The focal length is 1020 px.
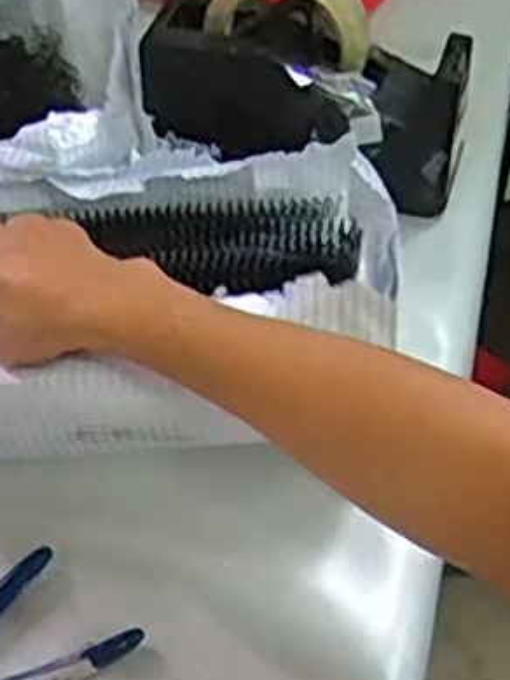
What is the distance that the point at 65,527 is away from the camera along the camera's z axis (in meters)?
0.502

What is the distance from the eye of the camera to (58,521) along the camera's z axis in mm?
505

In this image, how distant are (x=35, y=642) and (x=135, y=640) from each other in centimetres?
4.6

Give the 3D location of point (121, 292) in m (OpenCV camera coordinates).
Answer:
(-0.058, -0.019, 0.447)

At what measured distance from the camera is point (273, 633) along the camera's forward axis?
46.2 centimetres

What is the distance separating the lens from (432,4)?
909 mm

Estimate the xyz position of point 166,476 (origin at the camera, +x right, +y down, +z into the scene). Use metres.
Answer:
(-0.046, 0.071, 0.520)

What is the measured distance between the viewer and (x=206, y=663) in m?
0.451

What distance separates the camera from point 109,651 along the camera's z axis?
0.446 metres

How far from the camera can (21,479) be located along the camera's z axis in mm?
524

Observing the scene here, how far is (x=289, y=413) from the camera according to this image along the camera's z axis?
1.355ft

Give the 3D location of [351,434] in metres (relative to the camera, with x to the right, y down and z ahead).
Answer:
(0.038, 0.038, 0.400)

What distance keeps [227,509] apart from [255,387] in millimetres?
113

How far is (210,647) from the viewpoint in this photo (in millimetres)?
457
